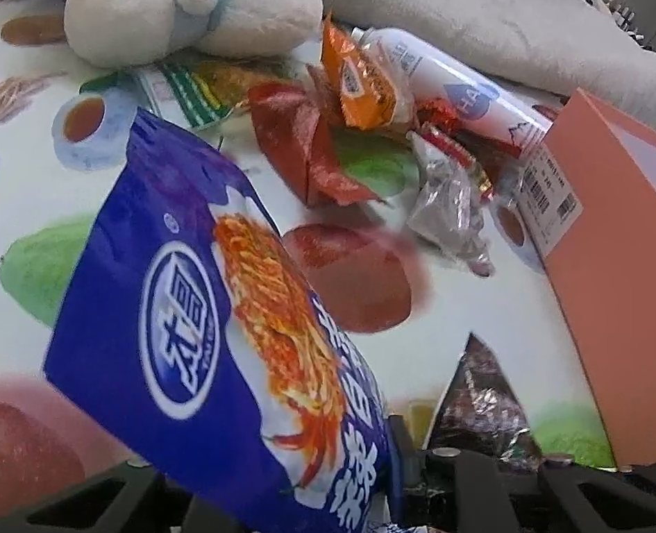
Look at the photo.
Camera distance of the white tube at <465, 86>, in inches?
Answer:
It's 17.8 inches away.
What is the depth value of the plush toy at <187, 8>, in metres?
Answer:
Roughly 0.332 metres.
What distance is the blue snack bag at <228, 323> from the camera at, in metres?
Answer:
Roughly 0.080 metres.
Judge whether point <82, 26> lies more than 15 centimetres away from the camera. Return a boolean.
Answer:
true
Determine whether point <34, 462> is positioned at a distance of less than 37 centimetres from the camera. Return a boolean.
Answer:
true
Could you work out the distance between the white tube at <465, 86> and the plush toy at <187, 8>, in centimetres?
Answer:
Looks like 25.7 centimetres.
